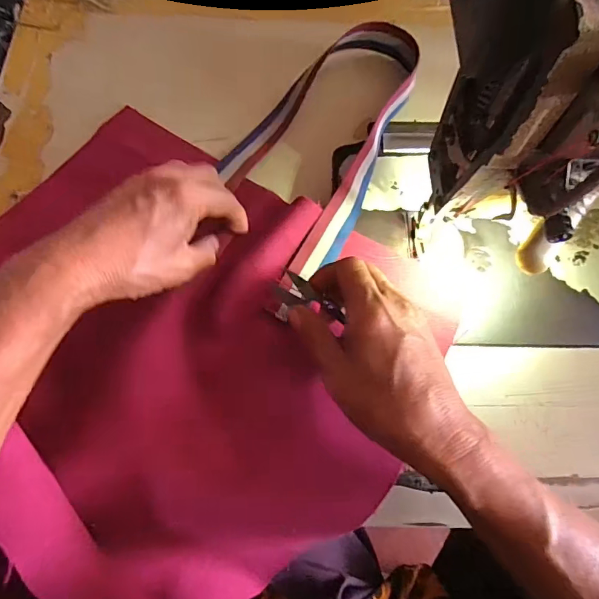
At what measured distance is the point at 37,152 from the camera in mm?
387

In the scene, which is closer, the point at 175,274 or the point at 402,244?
the point at 175,274

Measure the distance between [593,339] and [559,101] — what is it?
0.766 ft

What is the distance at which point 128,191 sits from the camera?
258 millimetres

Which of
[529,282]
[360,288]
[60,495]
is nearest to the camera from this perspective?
[360,288]

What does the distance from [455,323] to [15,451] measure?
1.004 ft

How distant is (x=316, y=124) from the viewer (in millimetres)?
405

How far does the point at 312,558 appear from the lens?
0.429 meters

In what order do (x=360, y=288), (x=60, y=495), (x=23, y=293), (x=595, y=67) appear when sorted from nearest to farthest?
1. (x=595, y=67)
2. (x=23, y=293)
3. (x=360, y=288)
4. (x=60, y=495)

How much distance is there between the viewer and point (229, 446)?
0.303 metres

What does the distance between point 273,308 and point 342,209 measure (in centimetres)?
9.9

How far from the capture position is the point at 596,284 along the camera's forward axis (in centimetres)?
35.2

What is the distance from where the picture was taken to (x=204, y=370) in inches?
12.07

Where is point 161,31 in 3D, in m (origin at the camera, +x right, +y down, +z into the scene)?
(-0.138, -0.267, 0.435)

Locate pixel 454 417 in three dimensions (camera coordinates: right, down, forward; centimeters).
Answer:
(8.1, 6.2, 23.0)

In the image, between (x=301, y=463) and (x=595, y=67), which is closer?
(x=595, y=67)

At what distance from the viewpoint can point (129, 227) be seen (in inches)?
9.69

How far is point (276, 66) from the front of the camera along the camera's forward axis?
0.463 m

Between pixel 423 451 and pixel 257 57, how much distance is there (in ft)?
1.391

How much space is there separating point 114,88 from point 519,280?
0.392m

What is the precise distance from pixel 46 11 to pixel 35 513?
0.469 meters

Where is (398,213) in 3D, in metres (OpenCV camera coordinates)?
(0.084, -0.073, 0.370)
